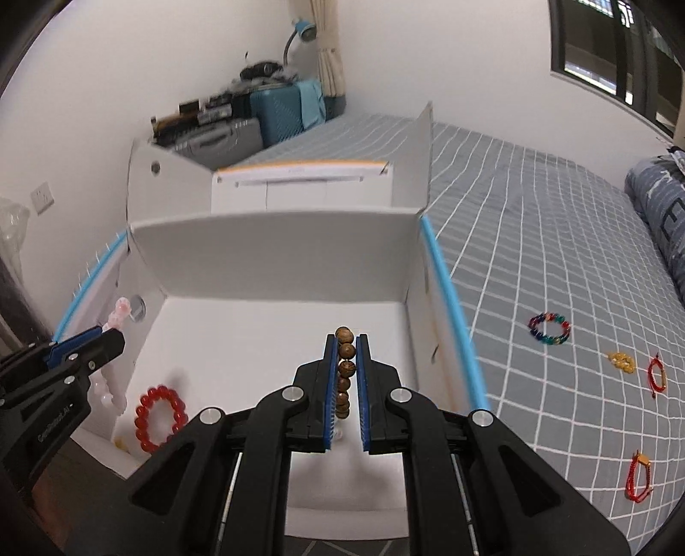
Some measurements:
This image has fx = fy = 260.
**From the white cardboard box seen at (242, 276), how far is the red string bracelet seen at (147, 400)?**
~0.182 m

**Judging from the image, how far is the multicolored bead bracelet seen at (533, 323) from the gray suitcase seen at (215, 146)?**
~0.983 m

